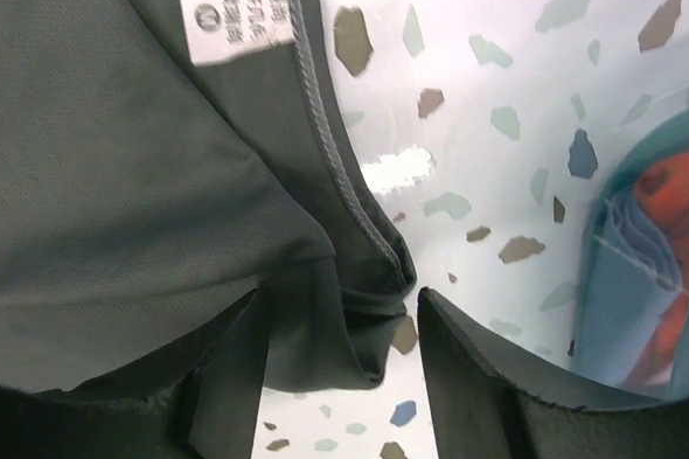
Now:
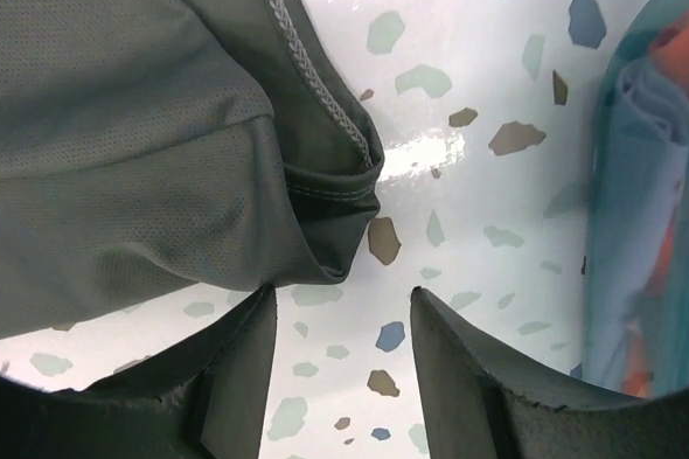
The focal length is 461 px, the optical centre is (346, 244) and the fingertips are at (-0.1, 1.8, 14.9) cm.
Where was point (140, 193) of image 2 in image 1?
[204, 316]
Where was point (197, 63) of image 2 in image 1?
[262, 204]
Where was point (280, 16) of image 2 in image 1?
[332, 157]
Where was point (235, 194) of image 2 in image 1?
[293, 317]
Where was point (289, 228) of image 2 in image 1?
[342, 346]
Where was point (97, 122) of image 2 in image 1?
[170, 256]
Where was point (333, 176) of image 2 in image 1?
[373, 295]
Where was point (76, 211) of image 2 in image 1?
[138, 332]
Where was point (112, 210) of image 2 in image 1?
[174, 331]
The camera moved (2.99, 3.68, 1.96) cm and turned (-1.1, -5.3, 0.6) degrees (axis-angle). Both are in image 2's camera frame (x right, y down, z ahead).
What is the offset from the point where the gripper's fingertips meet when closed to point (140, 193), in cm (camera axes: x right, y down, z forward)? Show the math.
Same point in image 1: (204, 316)
Lens distortion: small
With the camera's turn undone = (204, 316) rotated by (1.1, 5.3, -0.6) degrees = (251, 307)
Parallax in y = 307 - 193 = 114 px
Pixels from centre = 307 - 244 = 63 px
Depth = (focal length * move down - pixels from centre * move ahead) / parallax = (461 * 3.68 - 63 * 1.96) / 114 = (1696.48 - 123.48) / 114 = 1573 / 114 = 13.8 cm
Right of the camera = (x - centre x) * depth / focal length = (140 - 346) * 13.8 / 461 = -6.2 cm
Down from the camera = (y - centre y) * depth / focal length = (193 - 244) * 13.8 / 461 = -1.5 cm
Offset = (right, down, depth) - fingertips = (-6.2, -1.5, 13.8) - (-0.1, 1.8, 14.9) = (-6.1, -3.3, -1.1) cm
Would the fingertips close on that exact spot? no
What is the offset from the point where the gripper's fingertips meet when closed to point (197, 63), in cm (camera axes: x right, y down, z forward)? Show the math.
Same point in image 1: (262, 204)
Lens distortion: small
With the camera's turn undone = (262, 204) rotated by (1.1, 5.3, -0.6) degrees = (305, 196)
Parallax in y = 196 - 63 = 133 px
Pixels from centre = 196 - 244 = -48 px
Depth = (focal length * move down - pixels from centre * move ahead) / parallax = (461 * 3.68 - (-48) * 1.96) / 133 = (1696.48 - (-94.08)) / 133 = 1790.56 / 133 = 13.5 cm
Right of the camera = (x - centre x) * depth / focal length = (197 - 346) * 13.5 / 461 = -4.4 cm
Down from the camera = (y - centre y) * depth / focal length = (63 - 244) * 13.5 / 461 = -5.3 cm
Offset = (right, down, depth) - fingertips = (-4.4, -5.3, 13.5) - (-0.1, 1.8, 14.9) = (-4.3, -7.1, -1.4) cm
Would the fingertips close on that exact spot? no
